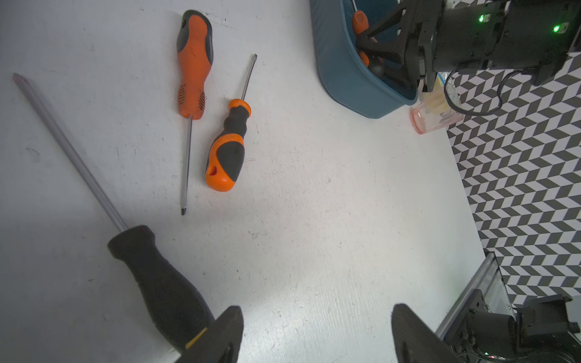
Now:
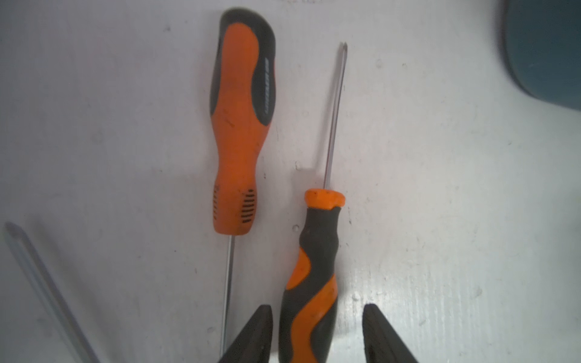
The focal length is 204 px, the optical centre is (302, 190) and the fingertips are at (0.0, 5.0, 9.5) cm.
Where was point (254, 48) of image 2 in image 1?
[205, 27]
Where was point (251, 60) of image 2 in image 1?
[204, 32]
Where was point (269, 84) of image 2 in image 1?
[210, 47]
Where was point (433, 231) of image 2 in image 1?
[301, 146]
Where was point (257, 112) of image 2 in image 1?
[207, 55]
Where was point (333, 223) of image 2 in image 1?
[244, 116]
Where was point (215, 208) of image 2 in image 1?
[180, 98]
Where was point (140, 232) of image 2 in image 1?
[121, 110]
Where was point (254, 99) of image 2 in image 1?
[206, 48]
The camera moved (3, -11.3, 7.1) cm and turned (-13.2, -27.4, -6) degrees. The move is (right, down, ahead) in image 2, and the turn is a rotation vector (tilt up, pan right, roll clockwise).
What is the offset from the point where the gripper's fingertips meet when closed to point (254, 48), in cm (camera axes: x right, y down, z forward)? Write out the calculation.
Same point in image 1: (205, 27)
Lens distortion: small, but non-square pixels can throw off triangulation
Estimated depth ≈ 7.7 cm
Right of the camera ≈ -1.9 cm
Down from the camera ≈ -5.1 cm
Offset = (right, down, depth) − fingertips = (-1.9, -5.1, 7.7) − (0.0, 5.0, 9.5) = (-1.9, -10.1, -1.8) cm
Would closing now pinch that exact spot? no
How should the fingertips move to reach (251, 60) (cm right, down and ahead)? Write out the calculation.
Same point in image 1: (204, 32)
Lens distortion: small, but non-square pixels can throw off triangulation
Estimated depth ≈ 7.7 cm
Right of the camera ≈ -2.0 cm
Down from the camera ≈ -4.6 cm
Offset = (right, down, depth) − fingertips = (-2.0, -4.6, 7.7) − (0.0, 5.0, 9.5) = (-2.0, -9.6, -1.8) cm
Would closing now pinch that exact spot? no
